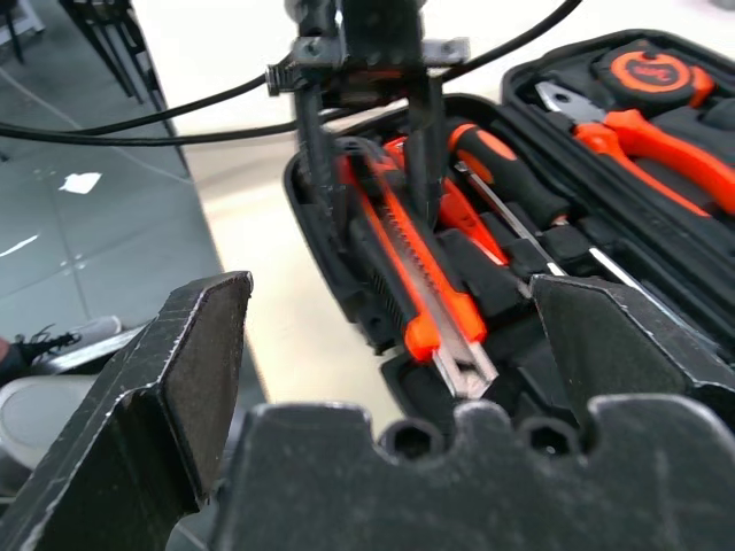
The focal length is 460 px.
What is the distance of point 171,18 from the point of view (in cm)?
42.4

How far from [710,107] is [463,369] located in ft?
0.788

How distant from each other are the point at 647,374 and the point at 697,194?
0.215m

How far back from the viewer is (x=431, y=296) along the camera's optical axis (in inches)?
7.16

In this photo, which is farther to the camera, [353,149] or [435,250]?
[353,149]

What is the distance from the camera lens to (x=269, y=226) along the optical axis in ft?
0.829

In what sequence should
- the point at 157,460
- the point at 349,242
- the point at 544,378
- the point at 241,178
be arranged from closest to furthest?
the point at 157,460 < the point at 544,378 < the point at 349,242 < the point at 241,178

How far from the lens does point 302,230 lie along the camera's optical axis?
0.739 ft

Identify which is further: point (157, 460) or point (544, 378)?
point (544, 378)

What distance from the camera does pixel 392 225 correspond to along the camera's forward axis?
7.96 inches

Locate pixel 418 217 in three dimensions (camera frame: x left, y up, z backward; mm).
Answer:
(-26, 25, -207)

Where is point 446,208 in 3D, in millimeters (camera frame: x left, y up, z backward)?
(-43, 32, -232)

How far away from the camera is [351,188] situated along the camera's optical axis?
21.2 centimetres

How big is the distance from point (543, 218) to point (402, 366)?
0.350 feet

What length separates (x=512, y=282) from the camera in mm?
204

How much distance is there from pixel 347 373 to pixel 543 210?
0.412 ft

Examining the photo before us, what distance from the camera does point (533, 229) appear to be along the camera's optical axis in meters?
0.225

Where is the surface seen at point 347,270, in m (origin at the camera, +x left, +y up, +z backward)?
(0.006, 0.001, -0.212)

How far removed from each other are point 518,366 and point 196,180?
216 millimetres

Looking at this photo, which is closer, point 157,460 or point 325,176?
point 157,460

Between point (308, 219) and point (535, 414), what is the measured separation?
13.8cm

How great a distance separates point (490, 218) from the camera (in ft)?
0.760

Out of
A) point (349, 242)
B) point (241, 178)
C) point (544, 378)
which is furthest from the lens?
point (241, 178)
